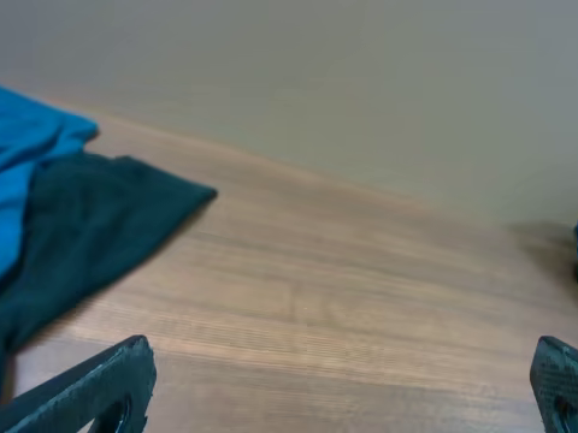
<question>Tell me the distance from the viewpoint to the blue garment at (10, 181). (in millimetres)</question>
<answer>Its depth is about 321 mm.</answer>
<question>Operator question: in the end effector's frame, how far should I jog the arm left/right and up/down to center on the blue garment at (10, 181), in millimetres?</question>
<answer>It's 279 mm to the left and 42 mm down.</answer>
